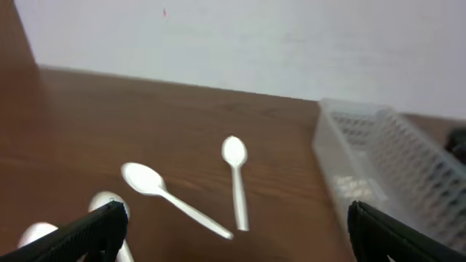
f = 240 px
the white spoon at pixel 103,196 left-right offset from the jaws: Left by 164 millimetres
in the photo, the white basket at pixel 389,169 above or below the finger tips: Above
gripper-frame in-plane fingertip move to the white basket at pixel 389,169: Right by 256 millimetres, down by 157 millimetres
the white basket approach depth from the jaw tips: 251 millimetres
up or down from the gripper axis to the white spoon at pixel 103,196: Down
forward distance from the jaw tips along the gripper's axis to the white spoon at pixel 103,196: 156 millimetres
